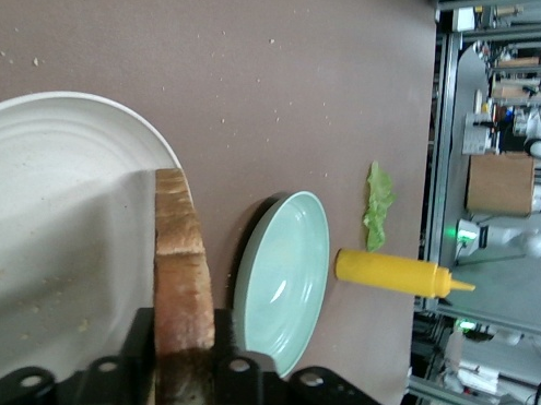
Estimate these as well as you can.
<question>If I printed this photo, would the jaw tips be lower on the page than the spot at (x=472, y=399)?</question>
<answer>No.</answer>
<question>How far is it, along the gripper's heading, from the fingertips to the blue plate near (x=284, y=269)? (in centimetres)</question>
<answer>Roughly 32.2 centimetres ahead of the tips.</answer>
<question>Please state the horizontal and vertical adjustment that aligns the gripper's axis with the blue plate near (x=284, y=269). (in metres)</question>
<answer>The alignment correction needed for the blue plate near (x=284, y=269) in the tool frame is 0.095 metres to the right and 0.078 metres down.</answer>
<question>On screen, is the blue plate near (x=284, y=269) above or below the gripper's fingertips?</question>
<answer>In the 2D image, the blue plate near (x=284, y=269) is above the gripper's fingertips.</answer>
